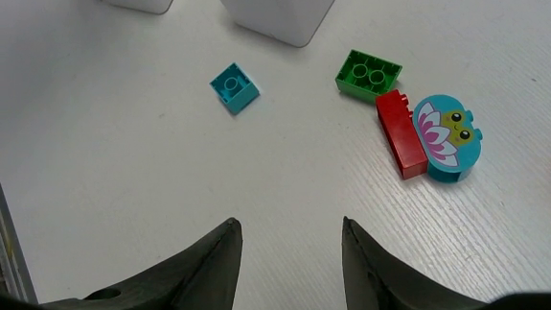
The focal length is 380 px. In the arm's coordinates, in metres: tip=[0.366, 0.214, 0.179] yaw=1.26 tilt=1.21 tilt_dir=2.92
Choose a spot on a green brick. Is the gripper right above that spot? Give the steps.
Green brick: pixel (367, 77)
Where the gripper would land: (347, 267)
Offset right in the picture ≈ 0.025 m
Offset up in the picture ≈ 0.155 m
Picture right, in the arm's axes = (cos(yaw), sin(yaw)) = (cos(1.26), sin(1.26)) = (0.306, 0.952)
Picture up, in the arm's axes = (-sin(yaw), cos(yaw)) = (-0.952, 0.306)
Move = offset right * picture right + offset up * picture up = 0.025 * (0.306, 0.952) + 0.155 * (-0.952, 0.306) = (-0.140, 0.071) m
Target = tip + move = (0.366, 0.214) + (-0.140, 0.071) = (0.226, 0.285) m
Length of the move = sqrt((-0.140)^2 + 0.071^2) = 0.157 m
Lined up (within 0.02 m)? 0.157 >= 0.02, so no
